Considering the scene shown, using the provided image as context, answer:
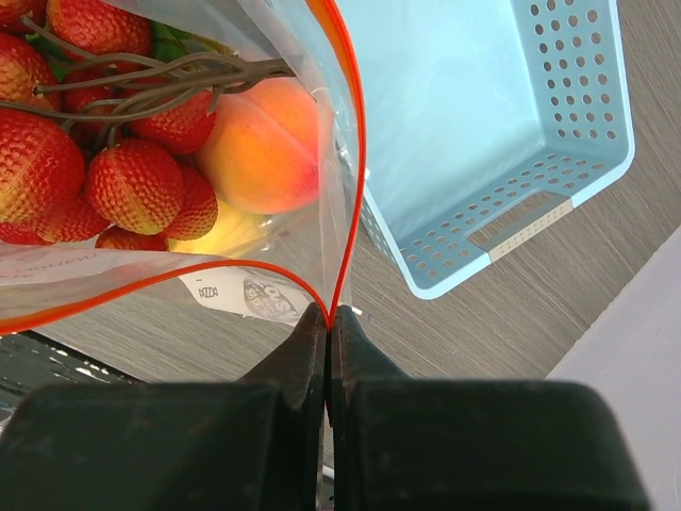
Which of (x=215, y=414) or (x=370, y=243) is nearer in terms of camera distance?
(x=215, y=414)

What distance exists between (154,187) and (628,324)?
1.832 ft

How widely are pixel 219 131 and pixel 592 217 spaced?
16.22 inches

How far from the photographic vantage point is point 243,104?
0.185m

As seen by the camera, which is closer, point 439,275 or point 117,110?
point 117,110

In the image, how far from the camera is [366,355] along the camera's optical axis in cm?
9.4

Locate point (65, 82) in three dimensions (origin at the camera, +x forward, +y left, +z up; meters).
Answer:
(0.156, 0.102, 0.067)

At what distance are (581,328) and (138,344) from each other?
47.9 centimetres

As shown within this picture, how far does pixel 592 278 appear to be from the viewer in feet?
1.544

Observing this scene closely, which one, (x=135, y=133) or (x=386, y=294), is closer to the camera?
(x=135, y=133)

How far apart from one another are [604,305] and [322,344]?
1.670 feet

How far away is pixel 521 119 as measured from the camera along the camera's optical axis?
14.70 inches

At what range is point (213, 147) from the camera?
190mm

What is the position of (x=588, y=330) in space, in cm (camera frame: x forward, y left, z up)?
(49.9, -30.6, -8.4)

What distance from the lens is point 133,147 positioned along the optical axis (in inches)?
6.36

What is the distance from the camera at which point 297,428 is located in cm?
4.6

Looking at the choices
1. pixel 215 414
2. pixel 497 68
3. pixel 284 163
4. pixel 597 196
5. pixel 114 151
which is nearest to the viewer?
pixel 215 414

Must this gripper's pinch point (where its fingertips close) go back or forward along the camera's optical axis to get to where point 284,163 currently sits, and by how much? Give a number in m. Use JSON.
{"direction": "forward", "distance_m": 0.045}

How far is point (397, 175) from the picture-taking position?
0.354 metres

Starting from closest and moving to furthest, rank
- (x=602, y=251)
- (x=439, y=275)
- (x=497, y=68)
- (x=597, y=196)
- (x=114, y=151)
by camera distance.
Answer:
(x=114, y=151) → (x=439, y=275) → (x=497, y=68) → (x=597, y=196) → (x=602, y=251)

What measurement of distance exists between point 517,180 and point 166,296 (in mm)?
312

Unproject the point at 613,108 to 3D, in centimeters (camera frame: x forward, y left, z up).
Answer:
(31.1, -21.0, 11.5)

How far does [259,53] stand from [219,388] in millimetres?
179

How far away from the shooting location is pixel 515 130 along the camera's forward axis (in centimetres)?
37.5

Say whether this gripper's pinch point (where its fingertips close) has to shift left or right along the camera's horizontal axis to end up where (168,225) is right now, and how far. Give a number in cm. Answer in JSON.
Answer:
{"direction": "left", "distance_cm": 6.7}

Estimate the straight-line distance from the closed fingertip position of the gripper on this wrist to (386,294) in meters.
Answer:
0.250

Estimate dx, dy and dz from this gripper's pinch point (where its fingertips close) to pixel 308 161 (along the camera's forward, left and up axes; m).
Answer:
(0.048, 0.010, 0.065)
